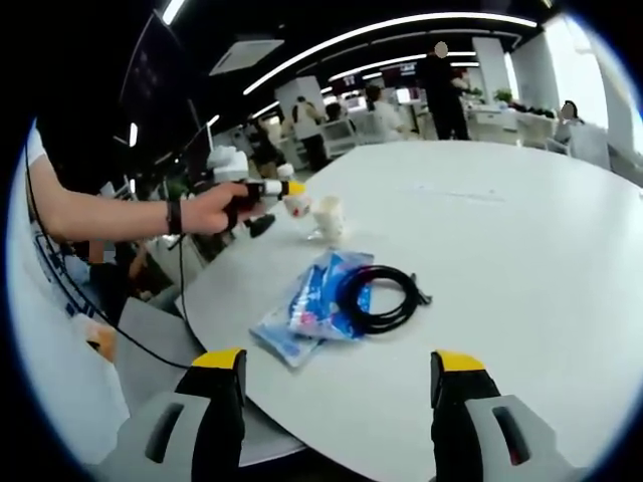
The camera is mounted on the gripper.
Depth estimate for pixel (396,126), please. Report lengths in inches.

79.4 in

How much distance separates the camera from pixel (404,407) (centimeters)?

17.5 cm

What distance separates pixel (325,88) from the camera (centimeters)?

399.3 cm

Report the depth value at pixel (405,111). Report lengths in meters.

2.644 m

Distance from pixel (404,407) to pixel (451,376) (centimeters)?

15.5 cm

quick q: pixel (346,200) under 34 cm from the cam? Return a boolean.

False

